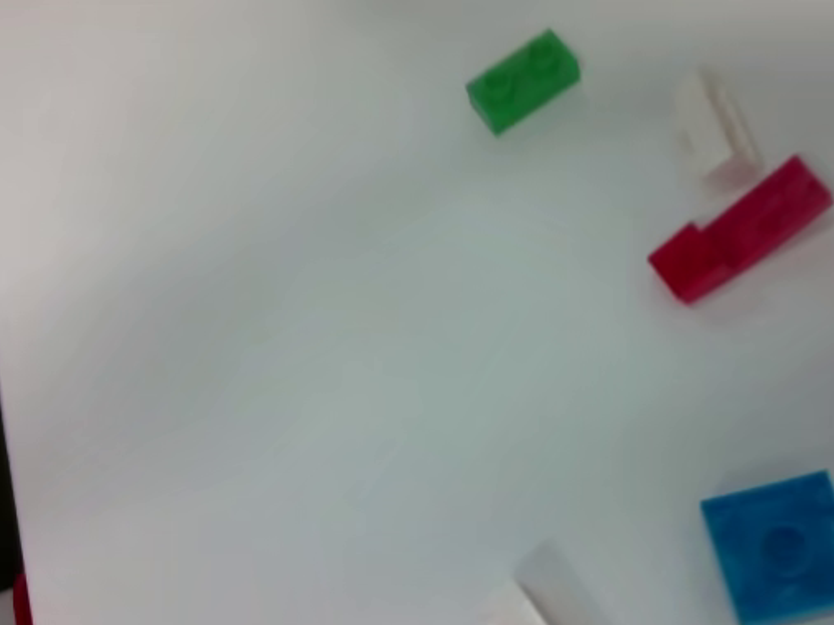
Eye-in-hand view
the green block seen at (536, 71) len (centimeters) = 3.4
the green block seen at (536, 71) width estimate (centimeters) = 1.7
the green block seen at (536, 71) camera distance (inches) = 12.0
